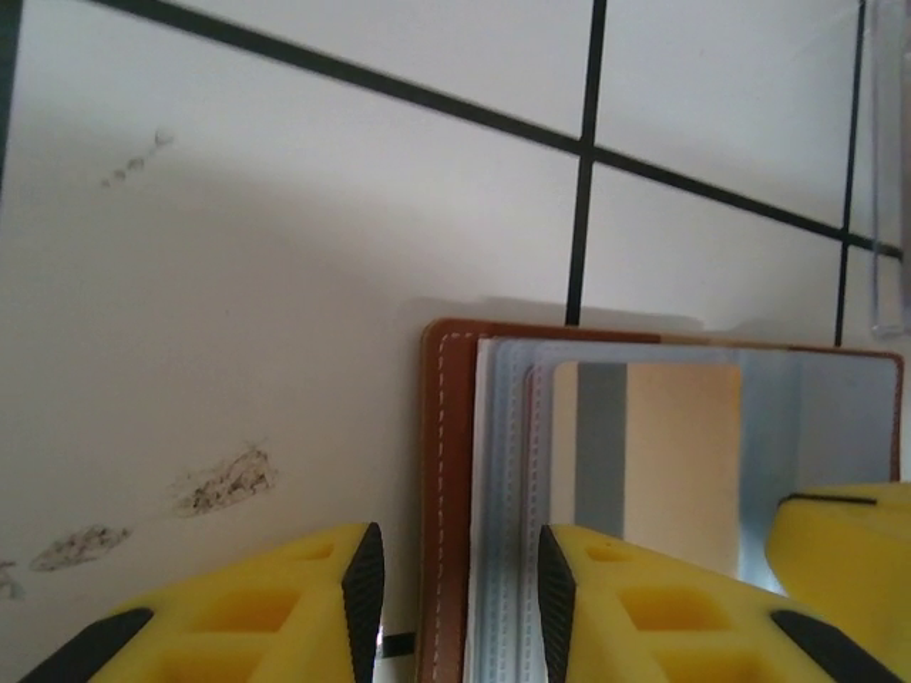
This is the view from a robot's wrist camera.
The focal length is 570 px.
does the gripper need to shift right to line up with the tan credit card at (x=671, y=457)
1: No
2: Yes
2
